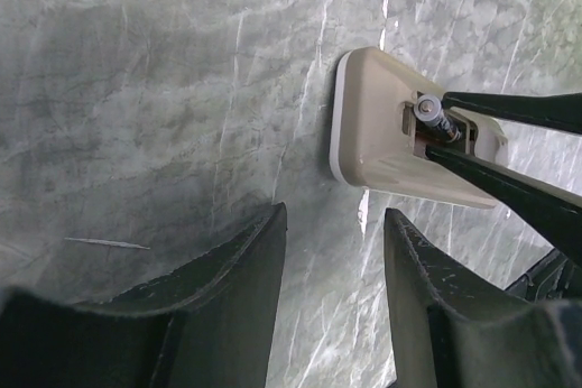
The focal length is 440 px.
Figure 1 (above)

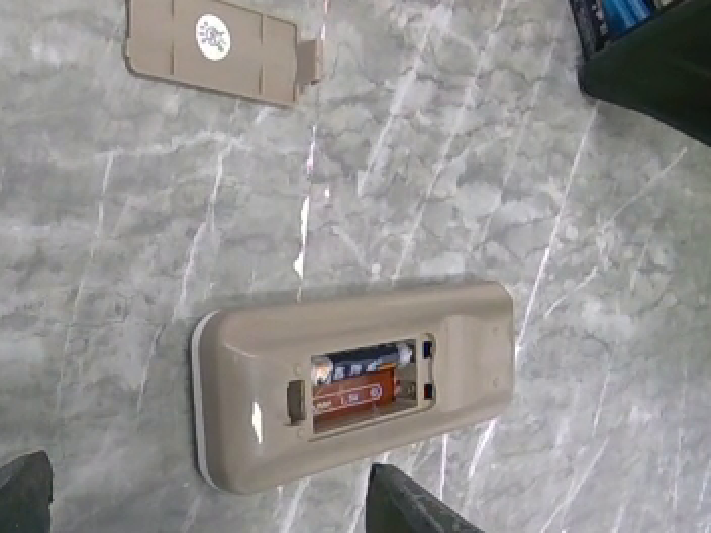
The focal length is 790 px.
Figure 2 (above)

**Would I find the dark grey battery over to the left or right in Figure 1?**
right

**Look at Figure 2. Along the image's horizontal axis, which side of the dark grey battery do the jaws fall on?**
left

